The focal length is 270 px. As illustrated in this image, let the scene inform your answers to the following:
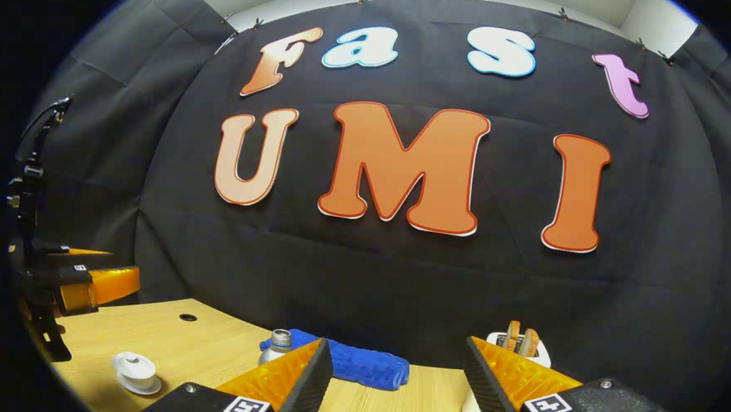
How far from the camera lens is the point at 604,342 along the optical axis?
1.220 feet

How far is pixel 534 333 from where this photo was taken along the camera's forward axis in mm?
363

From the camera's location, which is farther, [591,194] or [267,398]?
[591,194]

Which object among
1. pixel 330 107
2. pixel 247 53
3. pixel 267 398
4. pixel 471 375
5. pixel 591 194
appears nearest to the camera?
pixel 267 398

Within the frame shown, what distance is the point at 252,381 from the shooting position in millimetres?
84

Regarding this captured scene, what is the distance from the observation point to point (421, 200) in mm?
553

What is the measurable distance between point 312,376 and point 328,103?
0.710 m

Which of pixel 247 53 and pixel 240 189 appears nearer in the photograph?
pixel 240 189

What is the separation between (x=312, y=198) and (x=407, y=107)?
0.340m

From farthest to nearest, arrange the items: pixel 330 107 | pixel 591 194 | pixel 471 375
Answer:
pixel 330 107 > pixel 591 194 > pixel 471 375

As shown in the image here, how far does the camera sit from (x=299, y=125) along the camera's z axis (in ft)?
2.238

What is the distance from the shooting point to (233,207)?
27.50 inches

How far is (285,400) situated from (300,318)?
0.614 m

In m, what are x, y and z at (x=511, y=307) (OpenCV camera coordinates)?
(0.313, 0.246, 0.471)

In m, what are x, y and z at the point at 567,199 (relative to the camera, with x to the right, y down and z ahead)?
(0.437, -0.026, 0.456)

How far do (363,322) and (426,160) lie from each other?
17.82 inches

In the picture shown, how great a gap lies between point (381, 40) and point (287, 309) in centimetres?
95.7

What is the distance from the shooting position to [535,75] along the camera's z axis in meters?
0.540

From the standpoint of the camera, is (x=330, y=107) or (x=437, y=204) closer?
(x=437, y=204)

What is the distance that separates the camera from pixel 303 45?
2.590ft

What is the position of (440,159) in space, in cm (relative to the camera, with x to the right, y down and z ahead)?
(16.1, -11.8, 55.6)

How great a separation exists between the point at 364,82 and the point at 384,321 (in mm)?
706

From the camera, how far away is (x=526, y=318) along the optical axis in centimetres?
45.6
